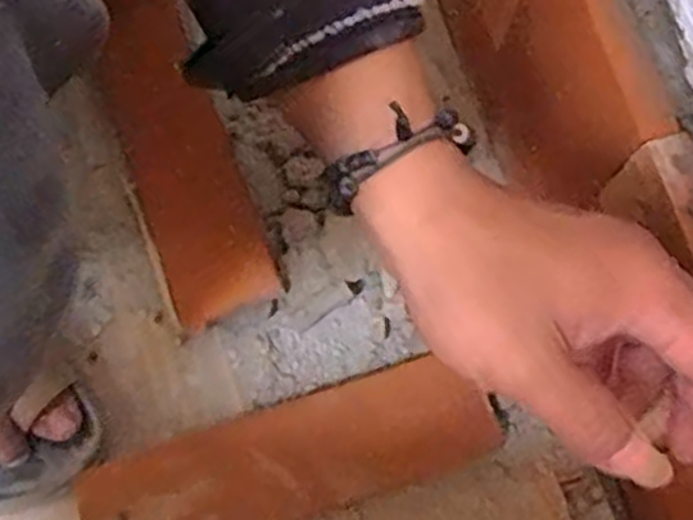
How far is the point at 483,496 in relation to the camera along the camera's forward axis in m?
0.476

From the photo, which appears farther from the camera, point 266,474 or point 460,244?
point 266,474

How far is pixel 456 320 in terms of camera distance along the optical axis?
272 mm

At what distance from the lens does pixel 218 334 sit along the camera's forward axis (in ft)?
1.640

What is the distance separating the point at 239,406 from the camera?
489 mm

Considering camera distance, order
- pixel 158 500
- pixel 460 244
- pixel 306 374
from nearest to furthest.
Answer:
pixel 460 244, pixel 158 500, pixel 306 374

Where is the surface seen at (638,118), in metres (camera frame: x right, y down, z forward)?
(0.120, -0.058, 0.357)

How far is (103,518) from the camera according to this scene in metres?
0.430

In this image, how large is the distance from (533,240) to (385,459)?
21.8 centimetres

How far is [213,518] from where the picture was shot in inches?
17.30

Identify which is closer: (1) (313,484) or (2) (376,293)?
(1) (313,484)

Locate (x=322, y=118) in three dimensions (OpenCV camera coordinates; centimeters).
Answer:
(-0.9, -5.0, 30.1)

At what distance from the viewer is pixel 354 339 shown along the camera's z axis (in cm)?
50.1

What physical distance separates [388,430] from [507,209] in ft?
0.703

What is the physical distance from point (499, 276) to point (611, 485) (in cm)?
25.9

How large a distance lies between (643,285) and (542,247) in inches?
1.44

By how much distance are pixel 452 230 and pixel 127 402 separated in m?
0.284

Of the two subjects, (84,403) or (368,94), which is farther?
(84,403)

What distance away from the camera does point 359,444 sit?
0.457m

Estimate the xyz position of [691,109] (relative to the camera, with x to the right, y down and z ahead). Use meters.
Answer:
(0.142, -0.062, 0.359)

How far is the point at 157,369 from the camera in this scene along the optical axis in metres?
0.496

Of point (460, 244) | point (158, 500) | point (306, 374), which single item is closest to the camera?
point (460, 244)

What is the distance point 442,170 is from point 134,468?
0.851ft
